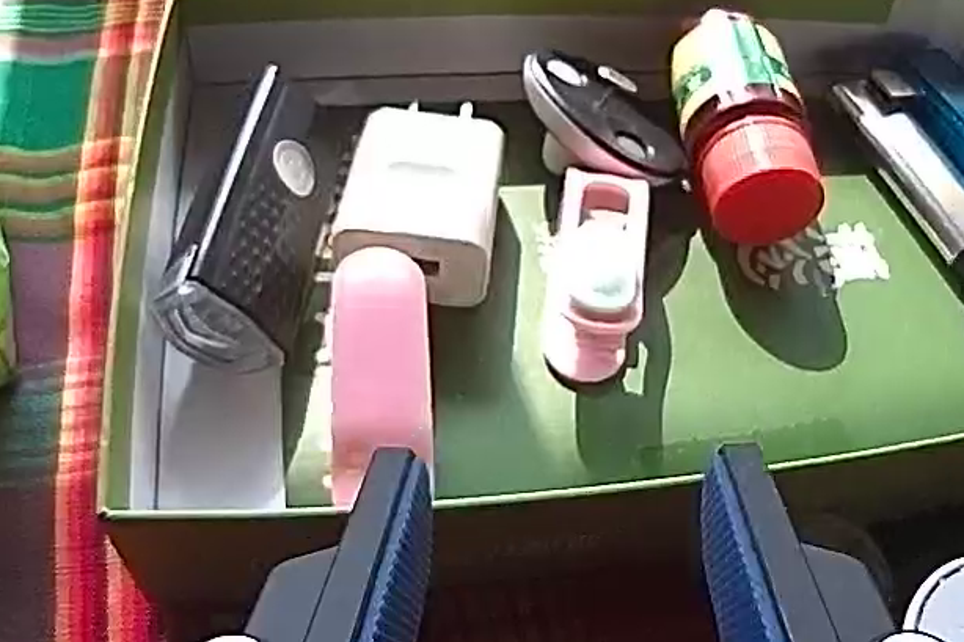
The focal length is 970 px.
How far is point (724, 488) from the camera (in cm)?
10.9
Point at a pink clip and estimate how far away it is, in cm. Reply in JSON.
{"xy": [595, 277], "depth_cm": 19.0}
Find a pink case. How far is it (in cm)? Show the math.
Pixel: (383, 375)
Edge pixels: (331, 377), (431, 375)
Size in pixels = √((431 - 331)² + (377 - 375)²) = 100 px
Physical size ≈ 1.8 cm
Depth = focal length · physical size / size in pixels = 970 · 1.8 / 100 = 17.5 cm
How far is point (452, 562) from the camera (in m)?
0.15
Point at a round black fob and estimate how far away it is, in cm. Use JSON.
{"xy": [591, 109], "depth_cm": 22.8}
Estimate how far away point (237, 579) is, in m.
0.15
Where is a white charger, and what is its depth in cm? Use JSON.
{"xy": [418, 206], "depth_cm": 19.9}
